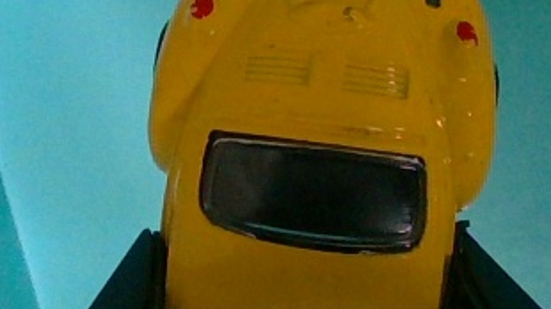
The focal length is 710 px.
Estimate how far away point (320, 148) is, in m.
0.081
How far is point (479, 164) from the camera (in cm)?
8.9
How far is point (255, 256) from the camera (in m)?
0.082
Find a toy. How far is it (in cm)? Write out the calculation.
Pixel: (317, 205)
Opposite edges: (165, 198), (454, 219)
Size in pixels = sqrt((454 - 165)**2 + (219 - 198)**2) = 290 px
Physical size ~ 3.4 cm
Depth = focal length * physical size / size in pixels = 710 * 3.4 / 290 = 8.3 cm
